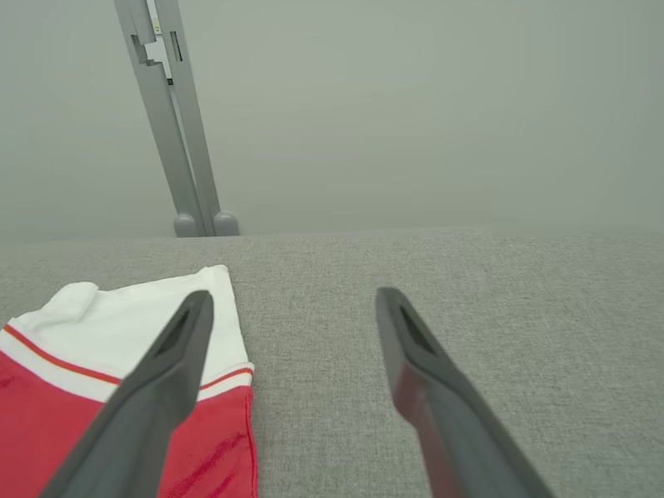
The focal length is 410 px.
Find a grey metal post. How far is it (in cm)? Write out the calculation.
Position in the image: (164, 106)
Endpoints: (145, 110), (196, 97)
Size in pixels = √((196 - 145)² + (110 - 97)²) = 53 px
Actual size ≈ 7.6 cm
Distance from the camera = focal length · actual size / size in pixels = 410 · 7.6 / 53 = 58.8 cm
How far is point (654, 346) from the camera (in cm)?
21.7
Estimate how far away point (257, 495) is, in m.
0.17
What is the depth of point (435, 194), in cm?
60.2
